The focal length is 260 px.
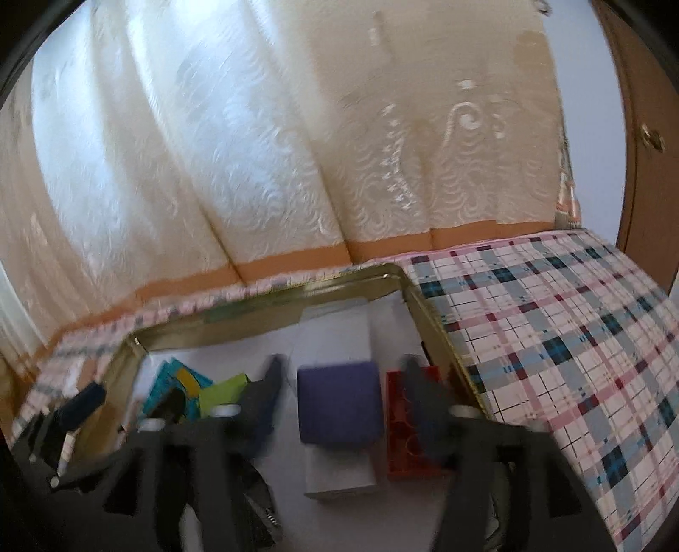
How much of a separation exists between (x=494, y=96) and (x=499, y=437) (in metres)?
0.299

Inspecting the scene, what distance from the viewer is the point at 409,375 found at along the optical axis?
10.1 cm

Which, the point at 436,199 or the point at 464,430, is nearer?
the point at 464,430

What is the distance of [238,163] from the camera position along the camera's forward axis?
0.233 meters

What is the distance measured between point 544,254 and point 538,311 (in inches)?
4.40

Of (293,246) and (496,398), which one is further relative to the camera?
(293,246)

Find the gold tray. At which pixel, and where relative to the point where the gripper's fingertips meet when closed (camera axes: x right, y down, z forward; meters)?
(271,301), offset (-0.062, -0.029, 0.091)

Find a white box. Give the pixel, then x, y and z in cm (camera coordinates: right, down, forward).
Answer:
(339, 471), at (-0.1, 8.8, 10.7)

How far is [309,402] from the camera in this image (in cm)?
12.1

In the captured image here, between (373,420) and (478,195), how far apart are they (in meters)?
0.269

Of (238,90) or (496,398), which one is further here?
(238,90)

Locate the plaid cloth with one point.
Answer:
(572, 339)

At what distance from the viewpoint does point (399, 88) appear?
0.621 ft

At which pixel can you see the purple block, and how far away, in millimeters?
[337,401], 118 millimeters

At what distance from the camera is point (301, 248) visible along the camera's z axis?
12.00 inches

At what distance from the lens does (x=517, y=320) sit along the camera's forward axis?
0.187 m

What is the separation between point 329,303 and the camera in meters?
0.220

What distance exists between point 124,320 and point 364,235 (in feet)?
1.404

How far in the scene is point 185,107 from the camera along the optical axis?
189 mm

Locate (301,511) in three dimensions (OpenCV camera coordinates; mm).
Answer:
(-23, 122, 106)

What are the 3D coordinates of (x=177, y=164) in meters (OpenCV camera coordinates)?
(-0.189, -0.147, 0.229)
